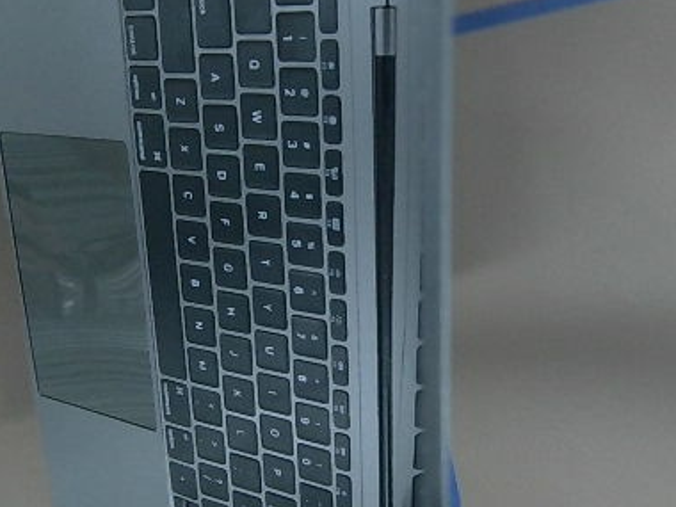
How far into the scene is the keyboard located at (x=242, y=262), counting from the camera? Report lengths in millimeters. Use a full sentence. The estimated depth of the keyboard located at (x=242, y=262) from the camera is 322 mm.
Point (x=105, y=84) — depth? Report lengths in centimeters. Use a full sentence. The distance between the lens and point (x=105, y=84) is 33.5 cm.
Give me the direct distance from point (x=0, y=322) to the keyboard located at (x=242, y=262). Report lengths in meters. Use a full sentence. Point (x=0, y=322) and the keyboard located at (x=242, y=262) sit about 0.232 m from each other.
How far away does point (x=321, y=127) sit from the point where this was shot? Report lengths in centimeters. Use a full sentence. The depth of point (x=321, y=127) is 28.8 cm.
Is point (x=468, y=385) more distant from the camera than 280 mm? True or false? True
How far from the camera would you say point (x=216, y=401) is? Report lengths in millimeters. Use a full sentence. From the lens, point (x=216, y=401) is about 350 mm away.
